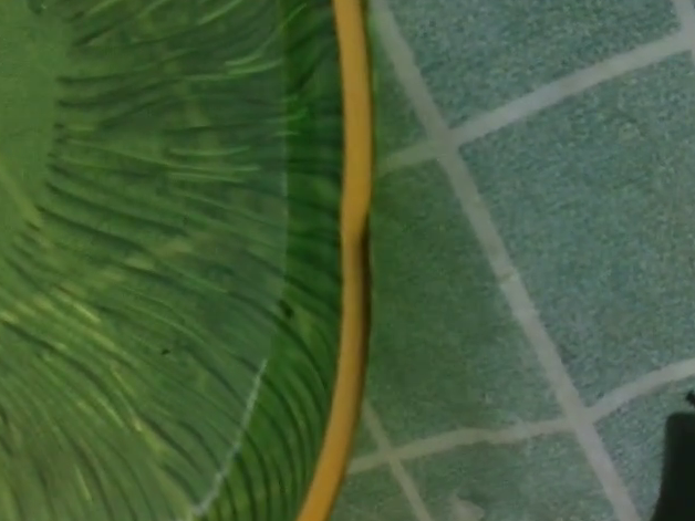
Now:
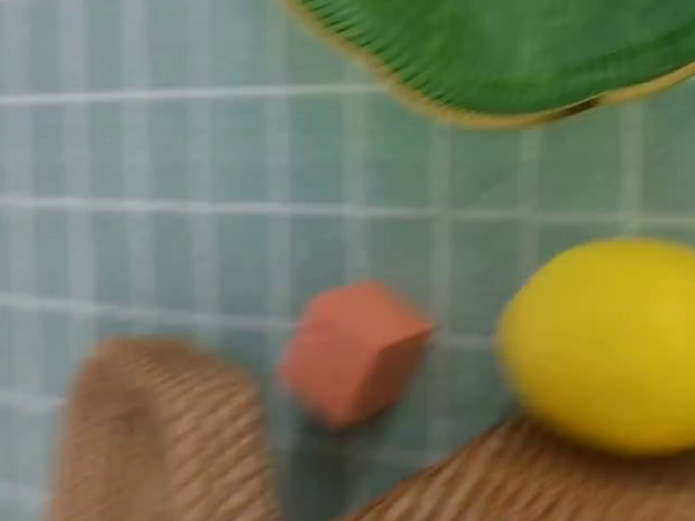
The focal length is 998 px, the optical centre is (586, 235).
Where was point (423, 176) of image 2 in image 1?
out of view
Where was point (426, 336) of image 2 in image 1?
out of view
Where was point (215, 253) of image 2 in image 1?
out of view
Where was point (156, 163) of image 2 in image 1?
out of view
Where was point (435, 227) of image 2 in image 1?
out of view
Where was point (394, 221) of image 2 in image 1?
out of view
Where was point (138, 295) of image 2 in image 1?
out of view
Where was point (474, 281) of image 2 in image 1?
out of view
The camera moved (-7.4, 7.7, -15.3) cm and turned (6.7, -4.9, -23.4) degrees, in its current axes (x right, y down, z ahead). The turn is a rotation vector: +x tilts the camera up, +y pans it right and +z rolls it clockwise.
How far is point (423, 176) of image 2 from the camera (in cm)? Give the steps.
In image 1: out of view, so can't triangulate
Depth by eye ≈ 35.3 cm
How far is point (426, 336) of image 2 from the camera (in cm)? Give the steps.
In image 1: out of view, so can't triangulate
Depth by eye ≈ 35.6 cm
